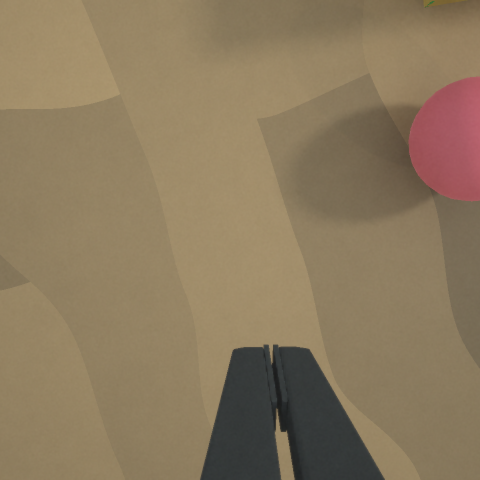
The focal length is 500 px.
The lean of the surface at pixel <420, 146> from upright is 12°.
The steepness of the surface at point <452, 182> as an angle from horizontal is 62°.
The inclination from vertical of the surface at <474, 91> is 40°.
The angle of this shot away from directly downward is 7°.
